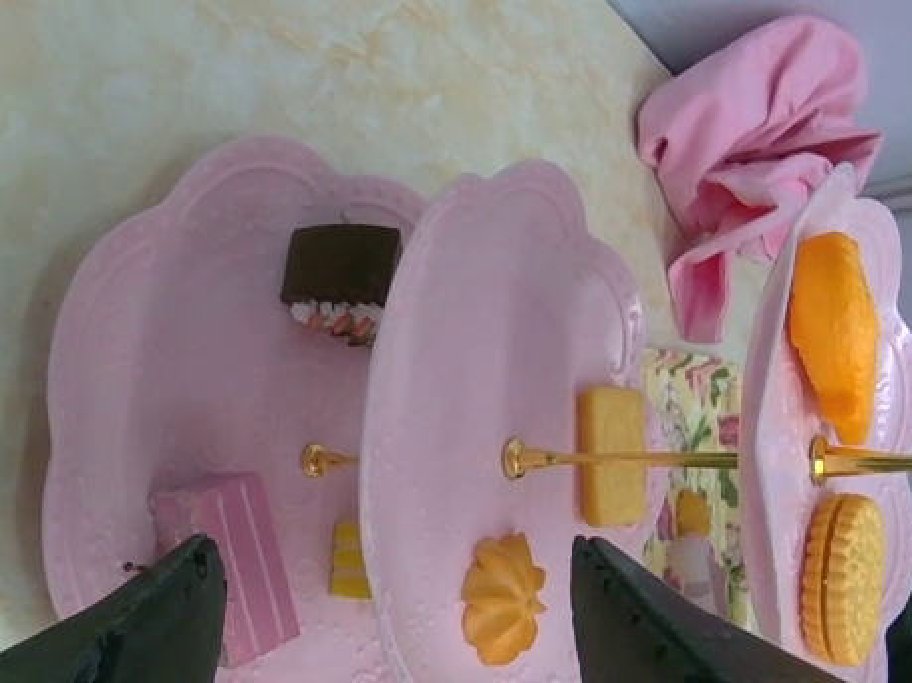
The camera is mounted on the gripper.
Prompt: Scanning sideways across the image, starting from which edge, right or left, would the yellow snack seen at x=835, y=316 turn up sooner?
Response: right

Prompt: If a crop mistakenly cut the yellow snack out of the photo, which half was removed, right or left?
Response: right

